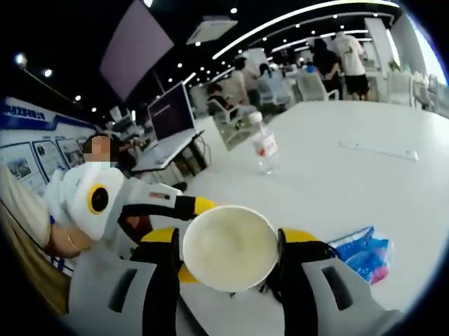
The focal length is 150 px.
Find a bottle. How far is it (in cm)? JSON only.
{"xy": [264, 141], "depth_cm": 35.9}
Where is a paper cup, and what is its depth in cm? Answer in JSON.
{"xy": [229, 246], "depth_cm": 10.0}
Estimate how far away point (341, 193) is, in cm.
24.5
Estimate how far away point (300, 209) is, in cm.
27.0
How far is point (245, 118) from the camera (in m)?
2.802
